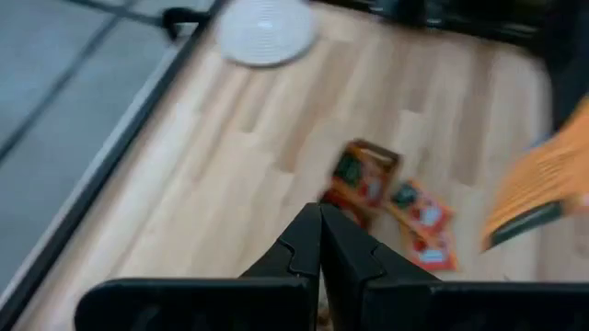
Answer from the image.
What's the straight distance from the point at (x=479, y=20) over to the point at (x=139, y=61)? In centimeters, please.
My estimate is 176 centimeters.
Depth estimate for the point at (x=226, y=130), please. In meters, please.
Around 0.50 meters.
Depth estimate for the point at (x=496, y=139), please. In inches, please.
Around 19 inches.
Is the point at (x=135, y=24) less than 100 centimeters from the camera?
No.
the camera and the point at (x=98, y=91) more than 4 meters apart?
No.
